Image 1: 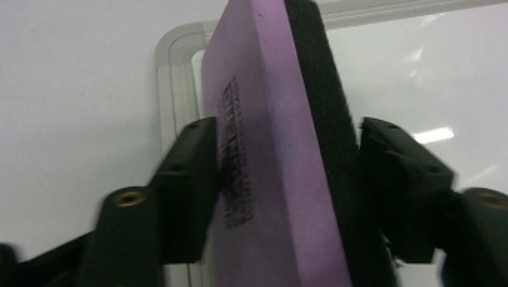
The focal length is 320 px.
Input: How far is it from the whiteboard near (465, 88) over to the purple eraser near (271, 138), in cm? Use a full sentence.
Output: The vector from the whiteboard near (465, 88) to the purple eraser near (271, 138) has a length of 11.7 centimetres.
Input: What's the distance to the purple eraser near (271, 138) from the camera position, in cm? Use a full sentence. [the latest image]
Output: From the lens, the purple eraser near (271, 138) is about 8.4 centimetres away.
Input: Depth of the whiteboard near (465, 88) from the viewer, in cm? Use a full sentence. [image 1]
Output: Looking through the camera, the whiteboard near (465, 88) is about 14.7 centimetres away.
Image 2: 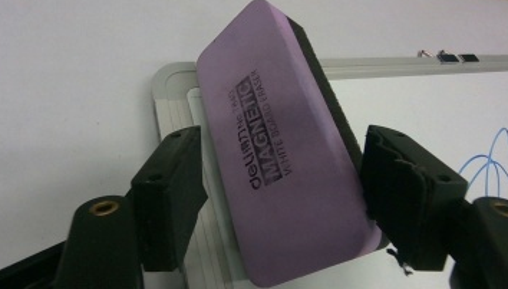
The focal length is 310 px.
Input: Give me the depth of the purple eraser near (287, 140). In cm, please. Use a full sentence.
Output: From where the picture was taken, the purple eraser near (287, 140) is about 9.9 centimetres away.
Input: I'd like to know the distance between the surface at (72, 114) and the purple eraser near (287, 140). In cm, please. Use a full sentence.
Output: The surface at (72, 114) and the purple eraser near (287, 140) are 11.5 centimetres apart.
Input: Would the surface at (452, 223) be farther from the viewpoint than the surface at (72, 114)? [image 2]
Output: no
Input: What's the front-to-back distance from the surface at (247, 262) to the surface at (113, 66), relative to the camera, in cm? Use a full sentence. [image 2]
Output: Subtracting the depth of the surface at (247, 262) from that of the surface at (113, 66) gives 5.4 centimetres.
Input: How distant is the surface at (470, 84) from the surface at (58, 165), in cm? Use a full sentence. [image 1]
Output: Taking depth into account, the surface at (58, 165) and the surface at (470, 84) are 19.4 centimetres apart.
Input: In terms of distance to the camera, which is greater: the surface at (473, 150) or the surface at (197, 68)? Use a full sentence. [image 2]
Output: Looking at the surface at (473, 150) and the surface at (197, 68), the one further back is the surface at (473, 150).
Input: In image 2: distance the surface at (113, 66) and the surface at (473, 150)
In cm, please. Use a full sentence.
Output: The straight-line distance between the surface at (113, 66) and the surface at (473, 150) is 22.8 centimetres.
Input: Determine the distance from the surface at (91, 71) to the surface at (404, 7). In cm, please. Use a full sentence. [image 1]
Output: The estimated distance from the surface at (404, 7) to the surface at (91, 71) is 17.1 centimetres.
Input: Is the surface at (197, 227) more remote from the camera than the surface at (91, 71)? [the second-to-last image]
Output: no
